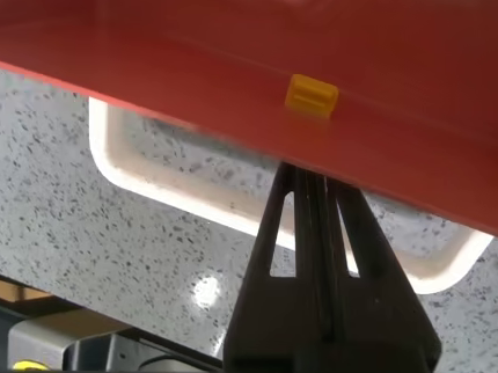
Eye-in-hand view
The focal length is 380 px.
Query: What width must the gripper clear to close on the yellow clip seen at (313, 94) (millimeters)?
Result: 10 millimeters
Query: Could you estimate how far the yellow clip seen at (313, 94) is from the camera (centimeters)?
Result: 11.8 centimeters
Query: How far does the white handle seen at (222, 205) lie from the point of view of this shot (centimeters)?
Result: 15.4 centimeters
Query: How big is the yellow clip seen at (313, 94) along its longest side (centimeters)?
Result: 1.6 centimeters
